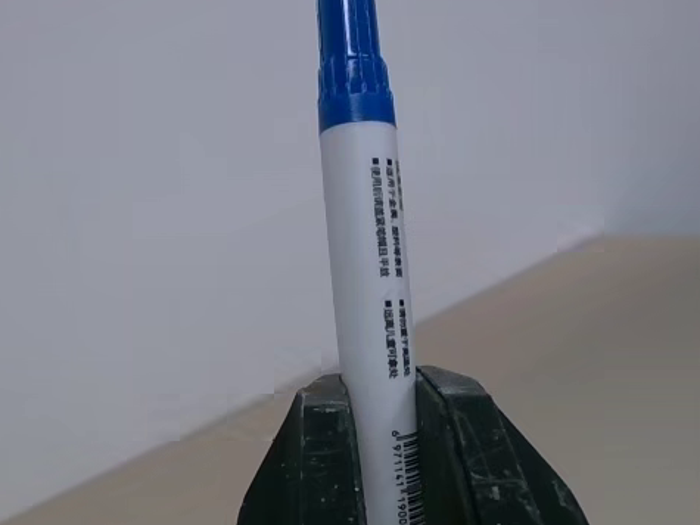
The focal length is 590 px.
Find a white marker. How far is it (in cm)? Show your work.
Location: (355, 101)
Opposite edges: (336, 318), (409, 312)
Span in pixels = √((409 - 336)² + (318 - 312)²) = 73 px
True span ≈ 1.1 cm
Distance = focal length · true span / span in pixels = 590 · 1.1 / 73 = 8.9 cm
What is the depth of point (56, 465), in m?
0.532
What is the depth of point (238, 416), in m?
0.547
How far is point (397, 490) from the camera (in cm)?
8.8
